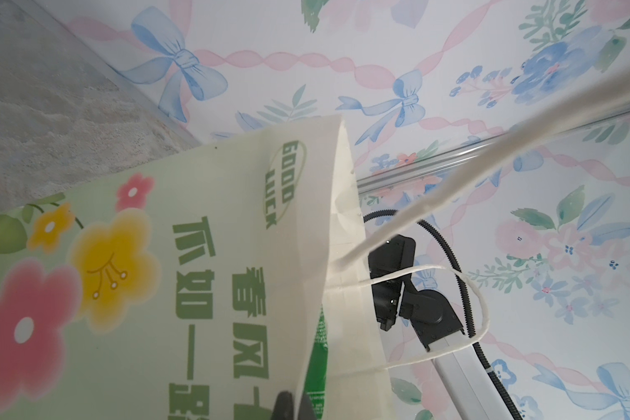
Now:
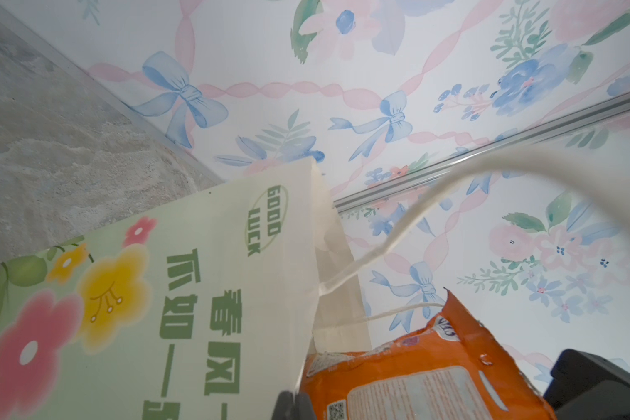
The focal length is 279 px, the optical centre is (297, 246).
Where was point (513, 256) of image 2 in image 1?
[520, 254]
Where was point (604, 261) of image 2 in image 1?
[613, 263]
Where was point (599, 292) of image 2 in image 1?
[605, 295]
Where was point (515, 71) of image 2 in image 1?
[541, 54]
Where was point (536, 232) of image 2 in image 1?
[545, 229]
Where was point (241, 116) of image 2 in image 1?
[242, 89]
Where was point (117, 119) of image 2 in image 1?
[102, 84]
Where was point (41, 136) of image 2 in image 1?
[8, 97]
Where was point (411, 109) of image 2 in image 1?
[426, 92]
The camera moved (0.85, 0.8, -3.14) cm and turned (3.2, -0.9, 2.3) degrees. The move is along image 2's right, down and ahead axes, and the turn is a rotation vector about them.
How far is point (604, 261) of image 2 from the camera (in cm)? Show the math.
Match in image 1: (613, 263)
Lens distortion: small
With the camera's turn undone = (613, 263) rotated by (-3.2, 0.9, -2.3) degrees = (625, 266)
Shift in x = 625 − 604 = 21 px
Pixels from centre = 625 − 297 = 328 px
Depth = (focal length × move right − pixels from centre × move ahead) / shift = (279 × 0.85 − 328 × (-3.14)) / 21 = (237.15 − (-1029.92)) / 21 = 1267.07 / 21 = 60.3 cm
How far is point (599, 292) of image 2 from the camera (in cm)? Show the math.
Match in image 1: (605, 295)
Lens distortion: small
With the camera's turn undone = (605, 295) rotated by (-3.2, 0.9, -2.3) degrees = (620, 299)
Shift in x = 620 − 599 = 21 px
Pixels from centre = 620 − 297 = 323 px
Depth = (focal length × move right − pixels from centre × move ahead) / shift = (279 × 0.85 − 323 × (-3.14)) / 21 = (237.15 − (-1014.22)) / 21 = 1251.37 / 21 = 59.6 cm
